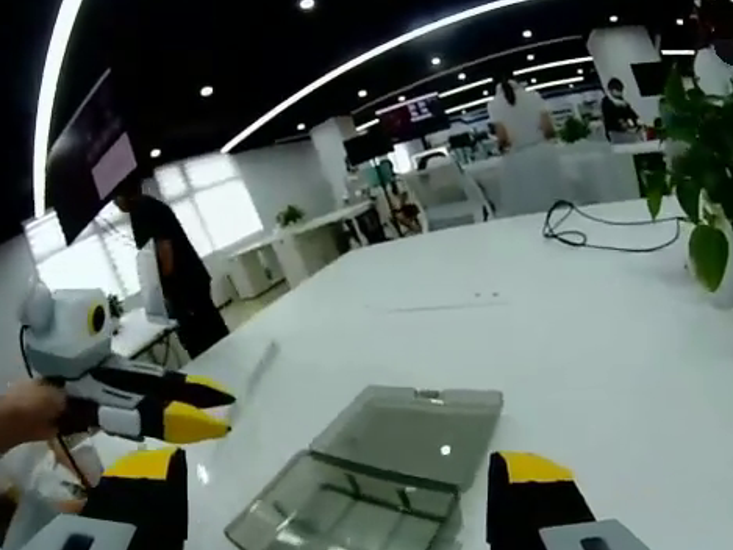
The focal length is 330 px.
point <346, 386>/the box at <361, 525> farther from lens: point <346, 386>
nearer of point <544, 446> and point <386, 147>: point <544, 446>
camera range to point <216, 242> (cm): 494
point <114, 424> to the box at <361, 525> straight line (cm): 21
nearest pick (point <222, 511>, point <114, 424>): point <114, 424>
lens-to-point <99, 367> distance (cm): 20
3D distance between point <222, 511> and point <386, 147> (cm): 373
